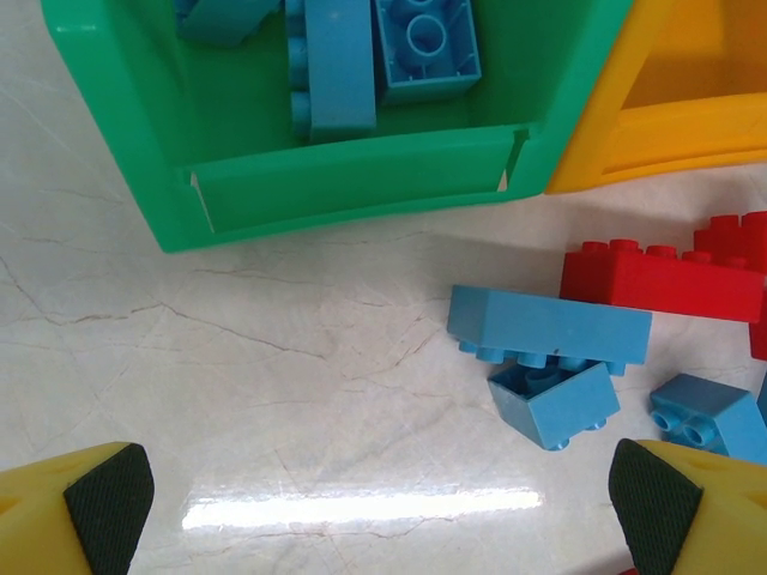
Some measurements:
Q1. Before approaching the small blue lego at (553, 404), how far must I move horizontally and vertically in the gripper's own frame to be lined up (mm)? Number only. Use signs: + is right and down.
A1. [59, 32]

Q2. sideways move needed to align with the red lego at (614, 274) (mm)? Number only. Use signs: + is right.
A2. 81

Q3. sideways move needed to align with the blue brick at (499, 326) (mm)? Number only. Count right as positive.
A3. 39

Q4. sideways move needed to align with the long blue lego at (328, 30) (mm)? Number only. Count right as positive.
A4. -14

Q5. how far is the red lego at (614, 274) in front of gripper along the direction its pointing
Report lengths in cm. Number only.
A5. 7.8

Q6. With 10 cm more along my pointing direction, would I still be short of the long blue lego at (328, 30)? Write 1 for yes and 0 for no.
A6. 0

